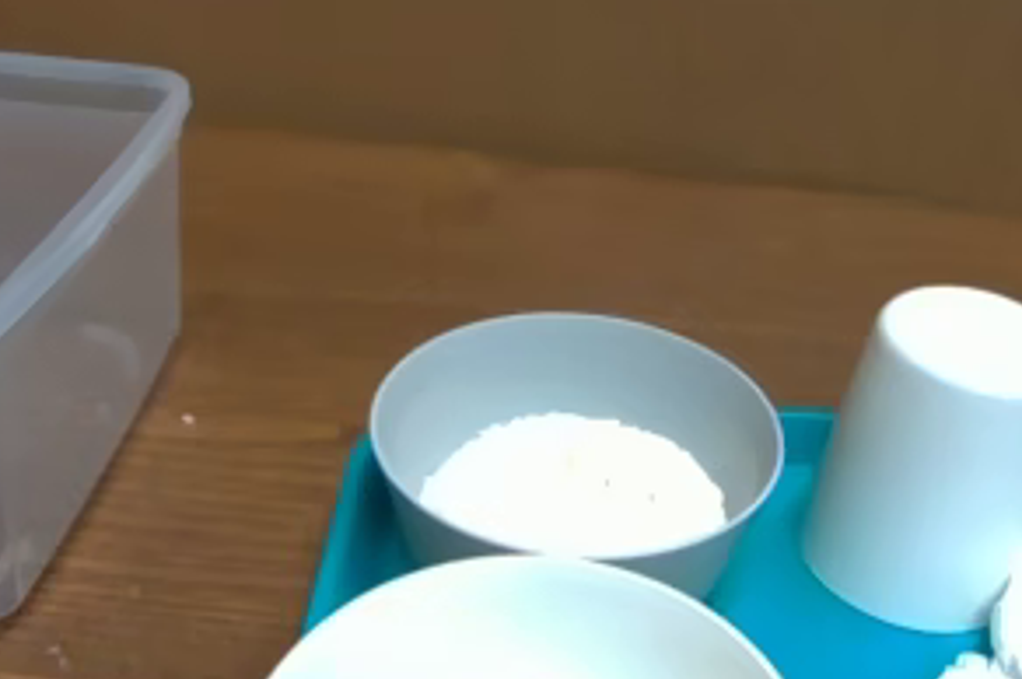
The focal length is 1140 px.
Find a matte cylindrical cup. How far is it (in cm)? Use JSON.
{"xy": [922, 526], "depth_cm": 32.4}
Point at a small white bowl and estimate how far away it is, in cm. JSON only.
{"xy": [565, 631], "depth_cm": 28.2}
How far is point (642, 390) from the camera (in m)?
0.38
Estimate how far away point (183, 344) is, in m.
0.43
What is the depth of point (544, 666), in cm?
28.4
